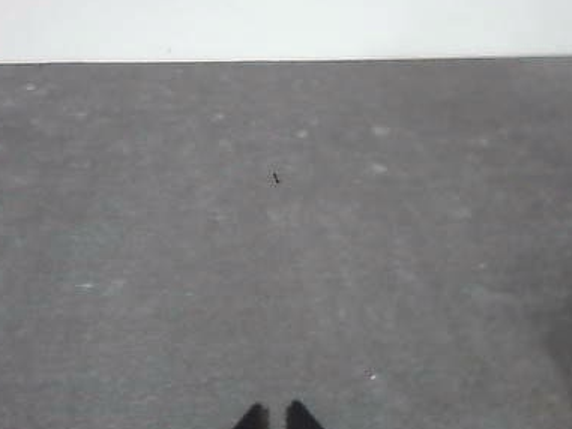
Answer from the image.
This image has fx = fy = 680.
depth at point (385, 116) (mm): 588
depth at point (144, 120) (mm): 569
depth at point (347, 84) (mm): 658
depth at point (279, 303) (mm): 351
